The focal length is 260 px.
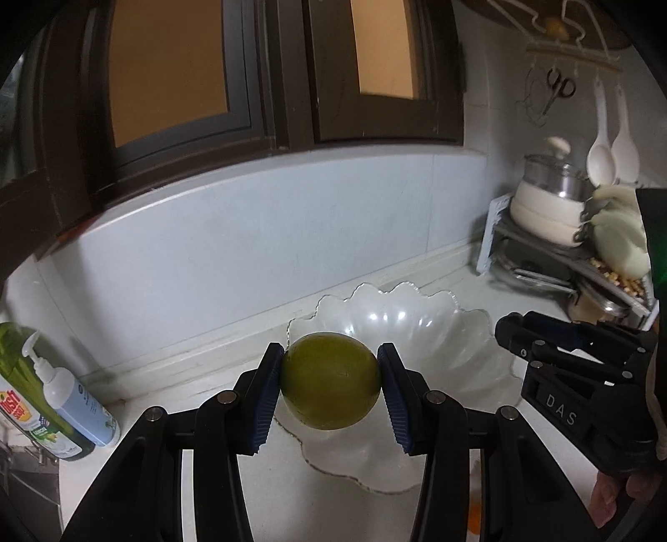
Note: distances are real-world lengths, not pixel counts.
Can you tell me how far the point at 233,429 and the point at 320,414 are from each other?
3.9 centimetres

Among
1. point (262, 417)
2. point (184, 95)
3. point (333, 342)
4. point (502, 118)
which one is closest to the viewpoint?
point (262, 417)

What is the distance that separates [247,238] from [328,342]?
22.5 cm

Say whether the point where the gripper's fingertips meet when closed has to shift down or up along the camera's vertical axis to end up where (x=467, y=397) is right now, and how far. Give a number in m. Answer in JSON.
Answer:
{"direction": "down", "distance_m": 0.103}

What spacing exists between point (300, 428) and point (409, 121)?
48.6cm

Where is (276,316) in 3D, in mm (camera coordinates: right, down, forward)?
(-77, 47, 357)

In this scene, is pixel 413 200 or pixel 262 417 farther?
pixel 413 200

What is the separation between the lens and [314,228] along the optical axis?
12.78 inches

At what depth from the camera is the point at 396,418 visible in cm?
7.6

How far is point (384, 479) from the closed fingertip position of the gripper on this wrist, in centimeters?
15.0

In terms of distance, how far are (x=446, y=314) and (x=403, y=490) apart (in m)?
0.25

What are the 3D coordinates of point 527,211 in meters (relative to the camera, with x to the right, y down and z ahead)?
(0.352, -0.129, 0.347)

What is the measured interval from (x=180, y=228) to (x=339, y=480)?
31.7 centimetres

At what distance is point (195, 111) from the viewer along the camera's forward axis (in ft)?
0.95

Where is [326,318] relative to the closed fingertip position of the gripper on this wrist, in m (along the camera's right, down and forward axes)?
(-0.006, 0.012, 0.208)

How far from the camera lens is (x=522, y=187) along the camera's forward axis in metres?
0.35

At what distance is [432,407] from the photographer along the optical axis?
65 mm

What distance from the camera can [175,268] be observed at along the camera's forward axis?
258 mm

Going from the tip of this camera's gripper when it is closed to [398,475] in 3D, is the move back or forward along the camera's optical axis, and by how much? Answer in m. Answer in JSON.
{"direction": "forward", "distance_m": 0.049}

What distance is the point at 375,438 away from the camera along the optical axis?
23.9cm

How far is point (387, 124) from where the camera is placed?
14.24 inches

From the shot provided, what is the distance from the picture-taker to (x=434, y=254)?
47.0 centimetres

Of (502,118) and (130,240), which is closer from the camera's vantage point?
(130,240)

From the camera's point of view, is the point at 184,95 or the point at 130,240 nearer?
the point at 130,240

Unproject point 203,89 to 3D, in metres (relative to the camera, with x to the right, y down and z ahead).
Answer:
(-0.197, -0.300, 0.276)

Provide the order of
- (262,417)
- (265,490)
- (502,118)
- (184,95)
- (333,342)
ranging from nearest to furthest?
(262,417) < (333,342) < (265,490) < (184,95) < (502,118)

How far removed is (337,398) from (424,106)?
500 millimetres
